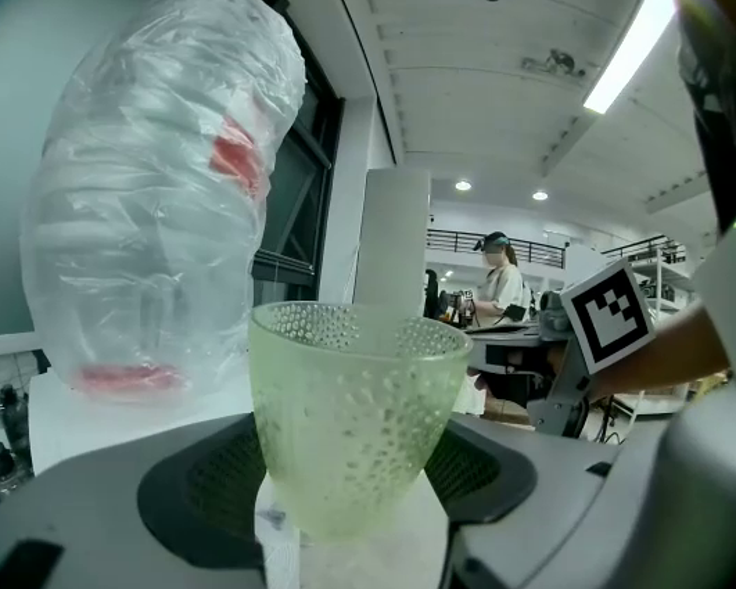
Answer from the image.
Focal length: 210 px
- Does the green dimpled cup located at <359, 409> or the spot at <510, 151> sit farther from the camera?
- The spot at <510, 151>.
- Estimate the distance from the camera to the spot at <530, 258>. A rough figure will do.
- 5.6 m.
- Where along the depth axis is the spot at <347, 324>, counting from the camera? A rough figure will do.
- 0.1 m.
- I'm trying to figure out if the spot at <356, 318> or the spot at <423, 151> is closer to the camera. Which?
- The spot at <356, 318>.
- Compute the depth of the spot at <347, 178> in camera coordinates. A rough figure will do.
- 1.4 m.
